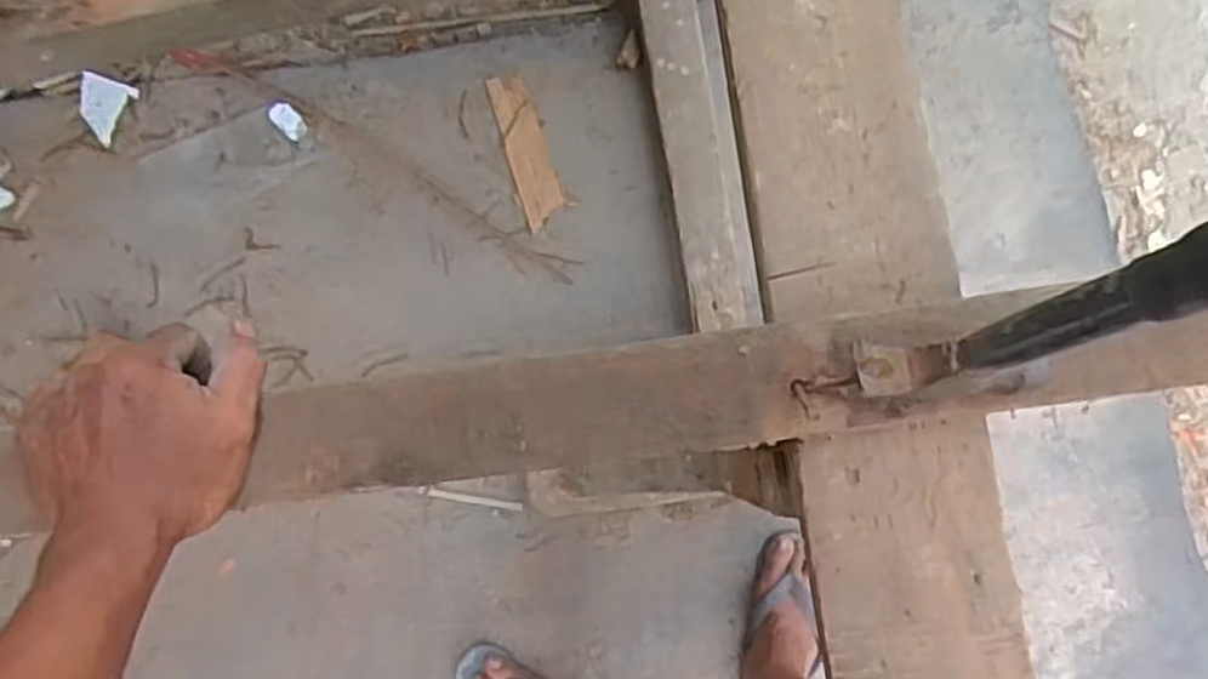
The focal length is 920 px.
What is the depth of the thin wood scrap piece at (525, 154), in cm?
127.8
